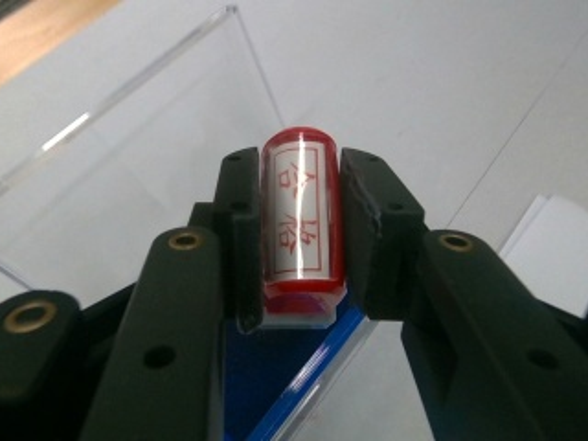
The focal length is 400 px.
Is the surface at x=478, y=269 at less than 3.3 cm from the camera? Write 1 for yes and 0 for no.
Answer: 0
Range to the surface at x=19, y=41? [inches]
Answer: 12.9 in.
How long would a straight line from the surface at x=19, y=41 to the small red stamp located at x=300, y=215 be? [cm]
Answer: 36.2 cm.
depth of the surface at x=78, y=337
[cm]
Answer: 6.2 cm.
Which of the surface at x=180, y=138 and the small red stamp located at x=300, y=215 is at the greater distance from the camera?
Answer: The surface at x=180, y=138.
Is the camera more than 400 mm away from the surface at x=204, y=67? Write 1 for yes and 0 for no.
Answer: 0
